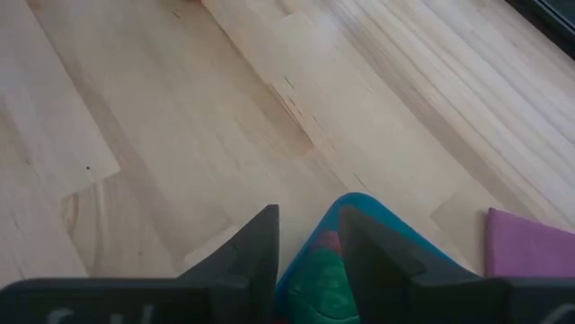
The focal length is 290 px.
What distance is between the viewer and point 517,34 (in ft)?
1.25

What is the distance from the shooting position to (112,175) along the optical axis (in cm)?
21.0

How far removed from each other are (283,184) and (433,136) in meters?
0.16

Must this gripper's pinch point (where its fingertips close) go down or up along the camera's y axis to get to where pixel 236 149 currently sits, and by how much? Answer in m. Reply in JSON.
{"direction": "up", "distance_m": 0.029}

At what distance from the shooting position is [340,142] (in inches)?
10.17

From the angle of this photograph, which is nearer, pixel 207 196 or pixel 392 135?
pixel 207 196

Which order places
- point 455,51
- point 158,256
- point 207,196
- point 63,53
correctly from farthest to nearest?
point 455,51 → point 63,53 → point 207,196 → point 158,256

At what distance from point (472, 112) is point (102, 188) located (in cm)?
34.9

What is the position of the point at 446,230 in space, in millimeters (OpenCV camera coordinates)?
(135, 57, 243)

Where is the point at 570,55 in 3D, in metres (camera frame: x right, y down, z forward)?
(0.376, -0.142, 0.381)

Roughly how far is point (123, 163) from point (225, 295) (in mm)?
208

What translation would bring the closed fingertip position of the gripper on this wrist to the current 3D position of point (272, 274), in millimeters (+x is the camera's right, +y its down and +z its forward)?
(-14, 14, -25)

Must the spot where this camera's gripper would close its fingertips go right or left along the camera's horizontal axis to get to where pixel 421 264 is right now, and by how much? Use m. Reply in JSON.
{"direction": "right", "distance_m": 0.019}

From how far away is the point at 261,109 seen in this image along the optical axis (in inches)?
10.11

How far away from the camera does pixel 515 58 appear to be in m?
0.36

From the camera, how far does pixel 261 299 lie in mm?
69

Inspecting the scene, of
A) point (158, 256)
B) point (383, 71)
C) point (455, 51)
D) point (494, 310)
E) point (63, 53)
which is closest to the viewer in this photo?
point (494, 310)

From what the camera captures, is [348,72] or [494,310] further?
[348,72]

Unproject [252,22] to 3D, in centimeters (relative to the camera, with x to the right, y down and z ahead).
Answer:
(-3.3, -14.4, 29.7)

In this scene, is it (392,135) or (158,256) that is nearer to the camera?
(158,256)

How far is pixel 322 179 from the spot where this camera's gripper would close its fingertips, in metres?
0.13

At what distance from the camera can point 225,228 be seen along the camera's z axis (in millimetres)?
210

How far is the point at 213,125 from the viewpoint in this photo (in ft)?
0.79

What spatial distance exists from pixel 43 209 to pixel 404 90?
0.32 meters

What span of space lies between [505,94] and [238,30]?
304 mm

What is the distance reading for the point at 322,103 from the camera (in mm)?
273

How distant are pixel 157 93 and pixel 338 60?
177mm
